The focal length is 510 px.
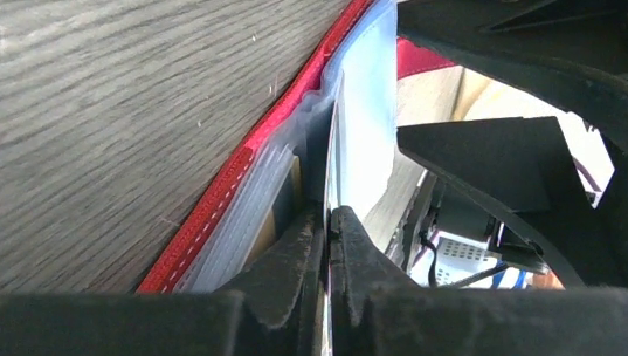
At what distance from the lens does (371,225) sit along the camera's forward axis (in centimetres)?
29.6

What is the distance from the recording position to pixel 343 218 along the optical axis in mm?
126

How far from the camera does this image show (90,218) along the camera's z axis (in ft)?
0.26

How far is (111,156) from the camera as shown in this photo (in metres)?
0.08

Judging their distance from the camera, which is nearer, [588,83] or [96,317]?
[96,317]

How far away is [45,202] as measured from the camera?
0.07 metres

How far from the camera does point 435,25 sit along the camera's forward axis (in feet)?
0.56

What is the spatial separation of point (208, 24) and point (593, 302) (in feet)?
0.26

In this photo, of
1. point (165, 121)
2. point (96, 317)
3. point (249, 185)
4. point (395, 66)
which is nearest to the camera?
point (96, 317)

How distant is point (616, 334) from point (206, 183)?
0.284 feet

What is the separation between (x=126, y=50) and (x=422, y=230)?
0.44 m

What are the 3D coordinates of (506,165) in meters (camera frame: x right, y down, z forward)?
(0.088, -0.006, 0.227)

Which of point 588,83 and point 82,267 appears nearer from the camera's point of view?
point 82,267

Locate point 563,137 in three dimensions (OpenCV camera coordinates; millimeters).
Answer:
(117, -19, 232)

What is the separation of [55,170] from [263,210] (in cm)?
5.5

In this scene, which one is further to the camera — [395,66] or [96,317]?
[395,66]

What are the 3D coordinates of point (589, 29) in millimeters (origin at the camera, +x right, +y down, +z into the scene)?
(88, -47, 154)

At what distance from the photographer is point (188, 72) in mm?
90

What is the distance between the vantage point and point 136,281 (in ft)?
0.31

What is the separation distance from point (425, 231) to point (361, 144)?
329 millimetres

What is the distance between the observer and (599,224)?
0.20m

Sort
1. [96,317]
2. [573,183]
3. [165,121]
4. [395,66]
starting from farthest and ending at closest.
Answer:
[573,183] > [395,66] > [165,121] > [96,317]
